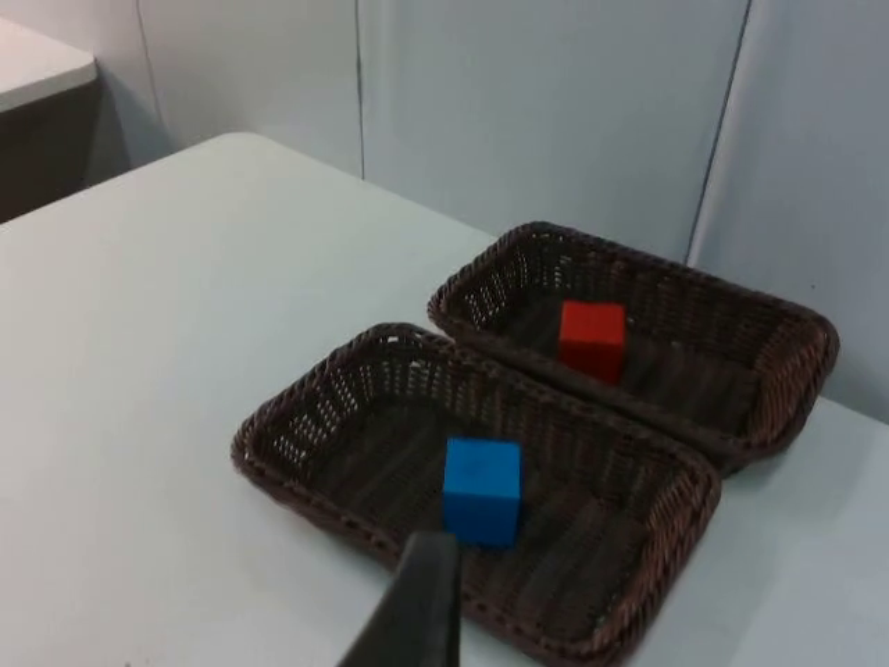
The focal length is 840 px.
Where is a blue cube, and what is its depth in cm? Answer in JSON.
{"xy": [482, 468], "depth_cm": 55.0}
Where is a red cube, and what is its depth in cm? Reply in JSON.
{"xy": [593, 327], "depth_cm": 66.4}
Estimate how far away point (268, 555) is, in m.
0.573
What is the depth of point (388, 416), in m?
0.658
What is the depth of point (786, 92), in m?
0.637
